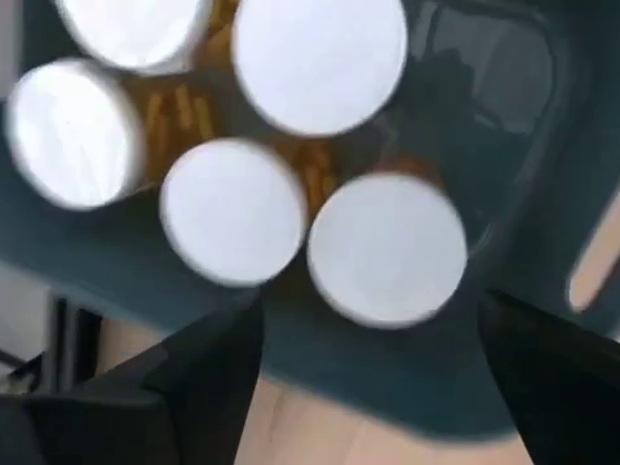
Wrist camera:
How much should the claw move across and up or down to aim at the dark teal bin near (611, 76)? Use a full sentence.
The alignment correction needed for the dark teal bin in the gripper's own frame is 7.6 cm right and 5.8 cm up.
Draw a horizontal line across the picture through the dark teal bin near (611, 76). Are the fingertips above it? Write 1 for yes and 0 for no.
0.
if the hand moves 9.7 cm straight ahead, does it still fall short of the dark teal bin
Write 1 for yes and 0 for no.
0
